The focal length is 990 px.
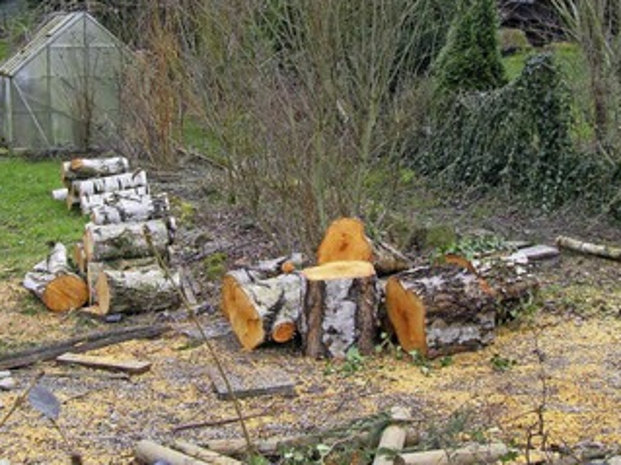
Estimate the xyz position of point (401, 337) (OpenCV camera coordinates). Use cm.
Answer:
(61, 70, 666)

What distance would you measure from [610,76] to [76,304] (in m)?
5.85

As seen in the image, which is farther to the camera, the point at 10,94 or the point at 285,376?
the point at 10,94

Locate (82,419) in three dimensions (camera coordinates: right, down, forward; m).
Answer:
(-1.28, 1.05, 5.48)

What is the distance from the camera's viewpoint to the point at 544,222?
1061 cm

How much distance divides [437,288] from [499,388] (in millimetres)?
920

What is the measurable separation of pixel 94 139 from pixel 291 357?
10564 millimetres

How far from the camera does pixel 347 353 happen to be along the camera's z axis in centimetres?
657

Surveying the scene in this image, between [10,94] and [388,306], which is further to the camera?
[10,94]

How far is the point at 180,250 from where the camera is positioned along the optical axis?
969 cm

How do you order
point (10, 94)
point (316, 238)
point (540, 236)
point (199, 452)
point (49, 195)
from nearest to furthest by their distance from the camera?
point (199, 452)
point (316, 238)
point (540, 236)
point (49, 195)
point (10, 94)

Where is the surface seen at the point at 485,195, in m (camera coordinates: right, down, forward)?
(2.10, -0.44, 12.01)

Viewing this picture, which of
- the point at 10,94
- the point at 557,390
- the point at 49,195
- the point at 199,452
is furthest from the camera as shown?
the point at 10,94

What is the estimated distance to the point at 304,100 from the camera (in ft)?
28.6

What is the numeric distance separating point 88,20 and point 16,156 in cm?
261

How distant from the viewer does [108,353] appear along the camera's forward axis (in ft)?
22.7

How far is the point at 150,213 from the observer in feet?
32.3

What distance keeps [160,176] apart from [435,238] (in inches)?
227

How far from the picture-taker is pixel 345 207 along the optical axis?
847 cm

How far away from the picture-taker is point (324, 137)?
847 cm

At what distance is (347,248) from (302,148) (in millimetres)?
1540

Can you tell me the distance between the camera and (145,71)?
44.5 feet

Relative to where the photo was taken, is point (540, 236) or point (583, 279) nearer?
point (583, 279)
